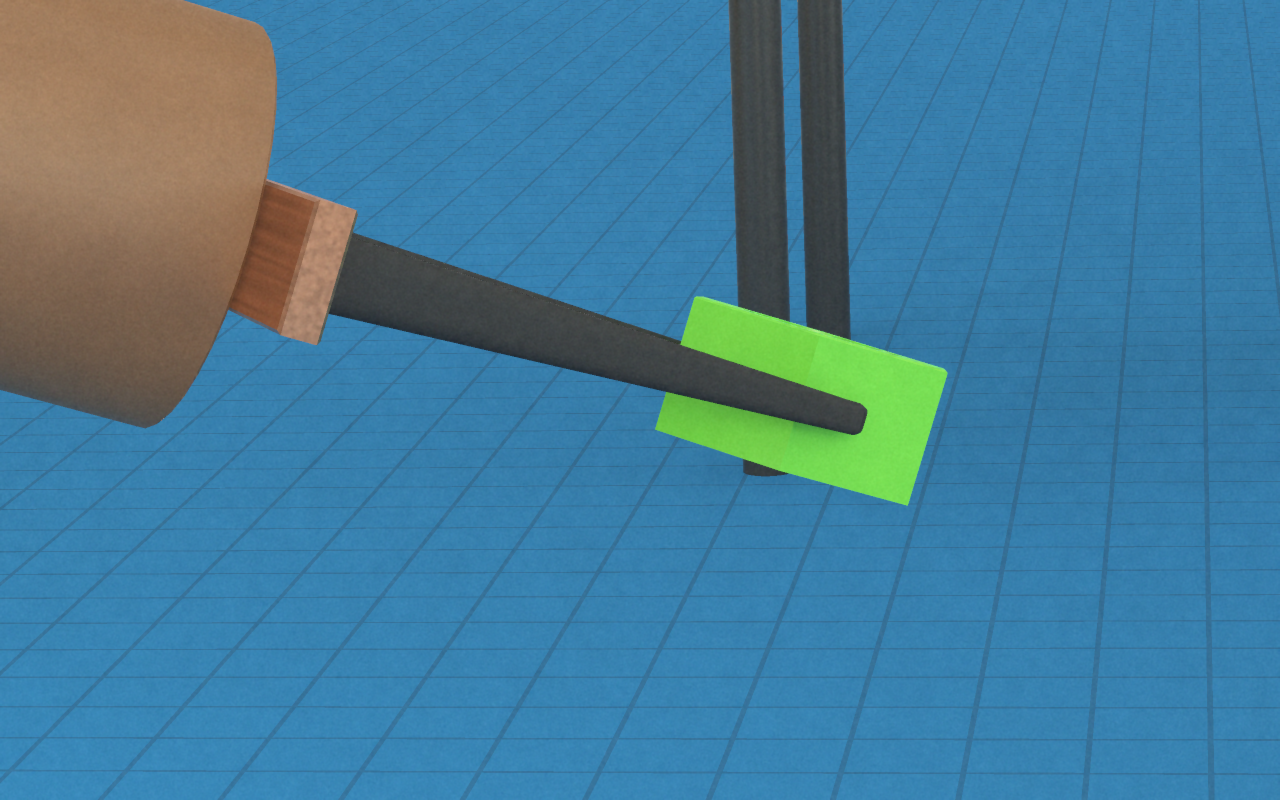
Query: Can you tell how far point (940,412) is from the camera? Tell me briefly.
Result: Looks like 7.8ft.
Query: Which of point (1123,336) and the nut seen at (824,368) is at the greater distance from the camera? Tell me briefly.
Result: Looks like point (1123,336).
Query: Which has more distance from the camera: point (529,316) or point (515,238)? Tell me briefly.
Result: It would be point (515,238).
Query: how far point (259,213) from the nut seen at (824,368)
Tell me briefly.
Result: Close to 0.3ft.
Query: How much distance separates the camera from point (206,776)? Tell me briefly.
Result: It's about 5.5ft away.
